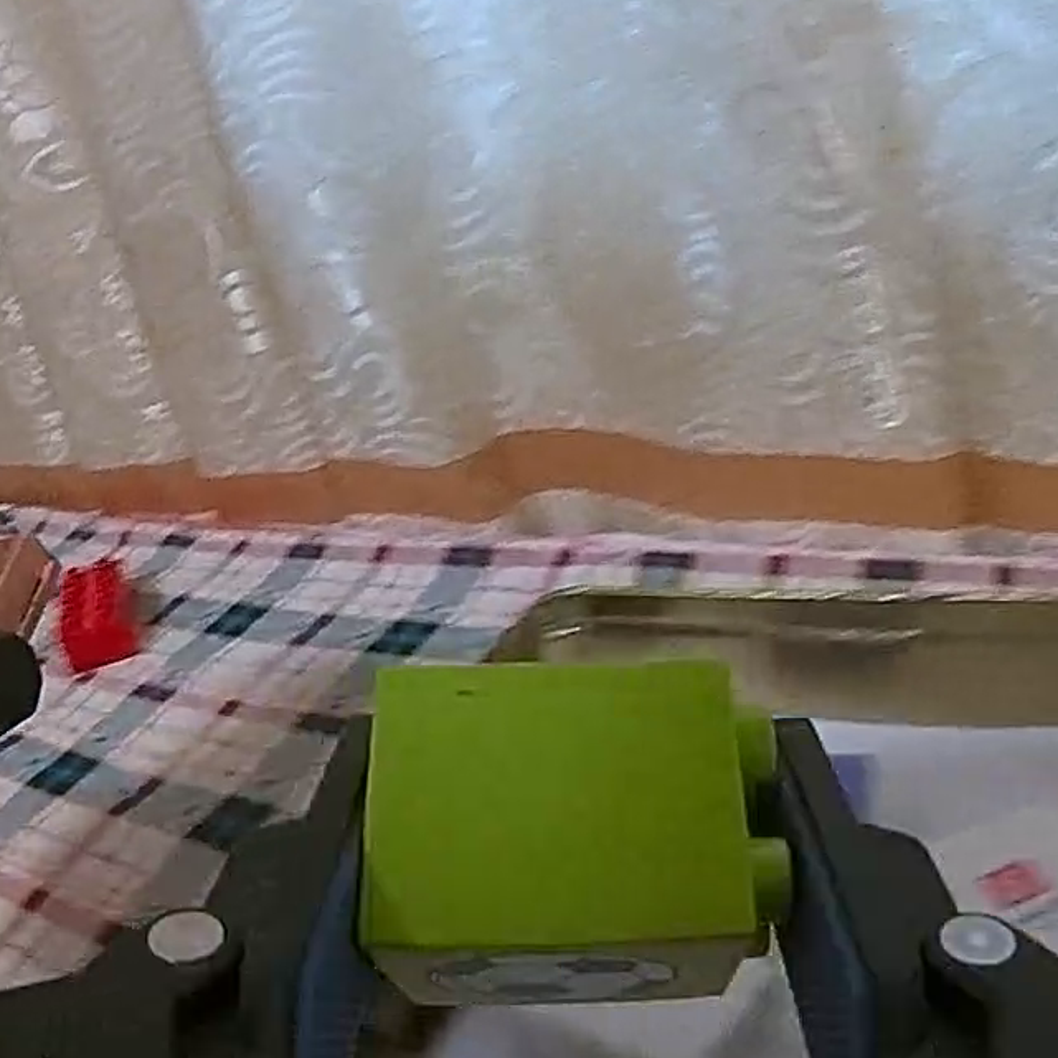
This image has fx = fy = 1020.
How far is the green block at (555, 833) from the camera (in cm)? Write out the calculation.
True size ~ 3.8 cm
Edge pixels: (364, 835), (750, 831)
Size in the image = sqrt((750 - 364)**2 + (835 - 831)**2) = 386 px
Depth = focal length * true size / size in the image = 1020 * 3.8 / 386 = 10.0 cm
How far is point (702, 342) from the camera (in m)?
0.378
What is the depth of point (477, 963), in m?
0.090
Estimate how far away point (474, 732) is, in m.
0.101
